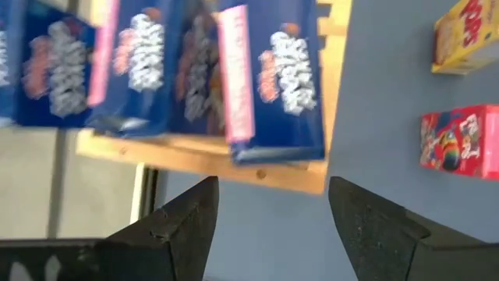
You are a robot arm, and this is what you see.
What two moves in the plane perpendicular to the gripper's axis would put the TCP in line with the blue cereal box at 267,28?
0.4 centimetres left; 6.4 centimetres up
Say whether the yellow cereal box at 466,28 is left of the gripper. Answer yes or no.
no
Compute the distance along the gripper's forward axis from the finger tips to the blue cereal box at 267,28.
1.0 centimetres
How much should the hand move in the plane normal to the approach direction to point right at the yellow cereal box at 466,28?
22.8 centimetres right; 8.0 centimetres up
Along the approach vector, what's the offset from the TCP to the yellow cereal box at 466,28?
21.0 centimetres
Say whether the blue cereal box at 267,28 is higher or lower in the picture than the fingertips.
higher
